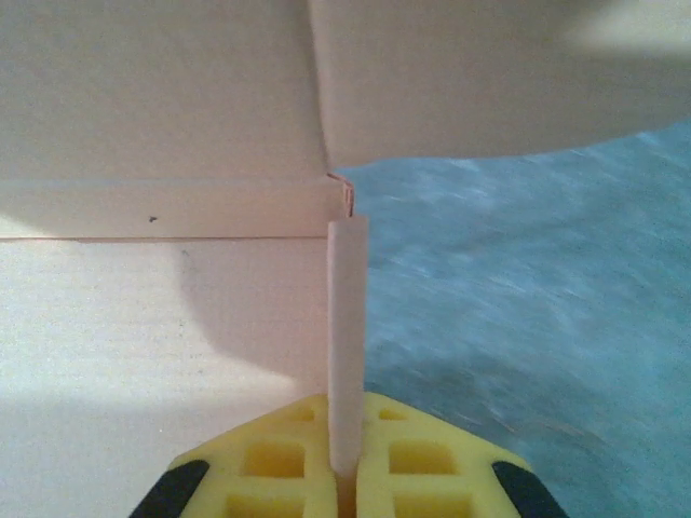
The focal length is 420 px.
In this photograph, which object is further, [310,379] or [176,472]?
[310,379]

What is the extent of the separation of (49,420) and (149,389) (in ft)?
0.086

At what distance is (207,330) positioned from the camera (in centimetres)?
10.4

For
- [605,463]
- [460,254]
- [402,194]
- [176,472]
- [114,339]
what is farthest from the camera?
[402,194]

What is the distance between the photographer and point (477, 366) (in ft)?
0.609

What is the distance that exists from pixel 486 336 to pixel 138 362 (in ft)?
0.465

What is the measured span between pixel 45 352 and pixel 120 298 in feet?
0.074

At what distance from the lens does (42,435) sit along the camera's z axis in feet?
0.340

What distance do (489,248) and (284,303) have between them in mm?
127

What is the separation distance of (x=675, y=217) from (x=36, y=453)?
0.231 meters

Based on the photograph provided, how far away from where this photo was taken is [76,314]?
0.103 meters

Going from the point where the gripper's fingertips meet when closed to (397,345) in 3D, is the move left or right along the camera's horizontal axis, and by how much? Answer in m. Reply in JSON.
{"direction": "right", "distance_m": 0.023}

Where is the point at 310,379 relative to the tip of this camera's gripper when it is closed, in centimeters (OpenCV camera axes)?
(-1.0, -0.4, 1.1)

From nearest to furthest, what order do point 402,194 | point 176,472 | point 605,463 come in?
point 176,472 < point 605,463 < point 402,194

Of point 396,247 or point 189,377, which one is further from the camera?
point 396,247

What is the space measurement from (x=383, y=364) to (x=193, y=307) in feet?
0.399

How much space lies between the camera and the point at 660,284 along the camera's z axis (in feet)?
0.543

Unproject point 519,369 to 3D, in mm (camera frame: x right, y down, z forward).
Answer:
(72, 48, 178)

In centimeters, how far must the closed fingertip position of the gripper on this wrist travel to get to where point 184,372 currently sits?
4.3

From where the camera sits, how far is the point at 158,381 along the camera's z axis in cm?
10.4

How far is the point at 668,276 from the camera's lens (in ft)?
0.542

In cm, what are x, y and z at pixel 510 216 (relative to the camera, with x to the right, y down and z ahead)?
(7.7, -1.9, 20.1)

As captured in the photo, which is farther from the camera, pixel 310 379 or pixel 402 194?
pixel 402 194

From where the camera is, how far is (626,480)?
0.151 meters

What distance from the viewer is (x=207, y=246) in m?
0.105

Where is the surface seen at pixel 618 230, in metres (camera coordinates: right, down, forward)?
(0.115, -0.011, 0.179)

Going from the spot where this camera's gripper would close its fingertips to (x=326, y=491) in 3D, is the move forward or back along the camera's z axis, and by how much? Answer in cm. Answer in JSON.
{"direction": "back", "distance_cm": 3.6}
